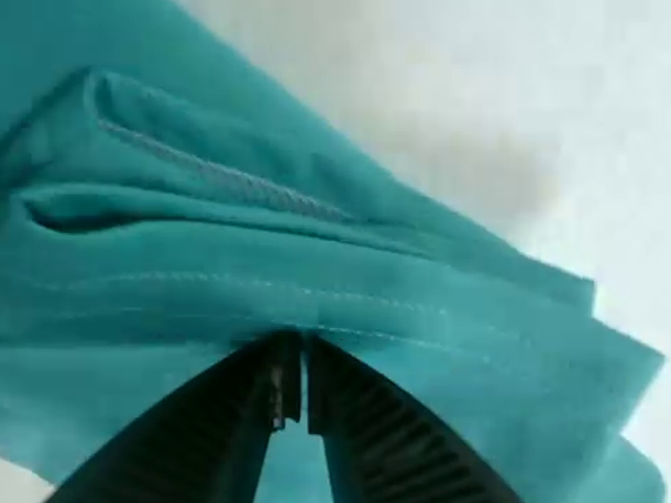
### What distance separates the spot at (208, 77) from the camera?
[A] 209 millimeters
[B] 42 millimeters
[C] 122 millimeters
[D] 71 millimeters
C

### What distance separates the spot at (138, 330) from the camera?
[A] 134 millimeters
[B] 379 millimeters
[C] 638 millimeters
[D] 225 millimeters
A

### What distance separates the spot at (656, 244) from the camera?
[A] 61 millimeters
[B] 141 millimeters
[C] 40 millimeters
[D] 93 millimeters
B

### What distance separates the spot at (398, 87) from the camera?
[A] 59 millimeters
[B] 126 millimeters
B

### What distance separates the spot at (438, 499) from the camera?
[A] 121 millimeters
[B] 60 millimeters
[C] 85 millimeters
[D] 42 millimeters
C

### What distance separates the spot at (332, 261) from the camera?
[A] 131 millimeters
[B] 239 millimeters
A

